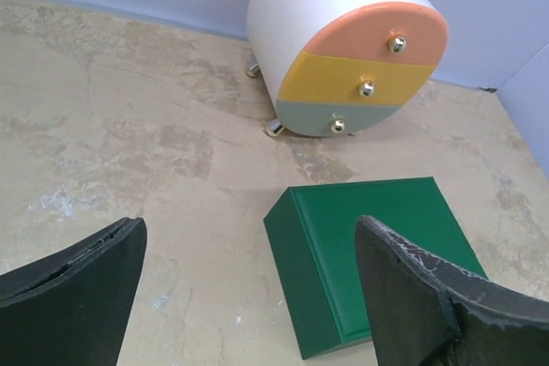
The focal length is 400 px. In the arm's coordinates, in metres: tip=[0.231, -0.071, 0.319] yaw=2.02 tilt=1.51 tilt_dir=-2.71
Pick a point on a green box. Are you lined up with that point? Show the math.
Green box: pixel (309, 221)
Where the gripper would land if it went straight down: below the picture
Offset right in the picture ≈ 0.136 m
Offset up in the picture ≈ 0.146 m
Picture right, in the arm's axes = (cos(yaw), sin(yaw)) = (cos(2.02), sin(2.02)) = (-0.434, 0.901)
Picture up, in the arm's axes = (-sin(yaw), cos(yaw)) = (-0.901, -0.434)
Move = offset right × picture right + offset up × picture up = 0.136 × (-0.434, 0.901) + 0.146 × (-0.901, -0.434) = (-0.191, 0.059) m
Goal = tip + move = (0.231, -0.071) + (-0.191, 0.059) = (0.040, -0.012) m
Length of the move = √((-0.191)² + 0.059²) = 0.200 m
Lined up (within 0.02 m)? 0.200 ≥ 0.02, so no
